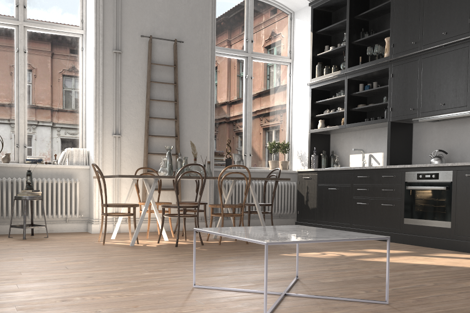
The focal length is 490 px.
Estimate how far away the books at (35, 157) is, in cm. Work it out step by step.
Edges: (27, 157), (45, 157)
True size: about 25.3 cm
Size in pixels = 45 - 27 = 18 px
Depth = focal length * true size / size in pixels = 490 * 25.3 / 18 = 688.7 cm
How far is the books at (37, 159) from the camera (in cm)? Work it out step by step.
Edges: (26, 158), (45, 159)
True size: about 25.7 cm
Size in pixels = sqrt((45 - 26)^2 + (159 - 158)^2) = 19 px
Depth = focal length * true size / size in pixels = 490 * 25.7 / 19 = 662.8 cm
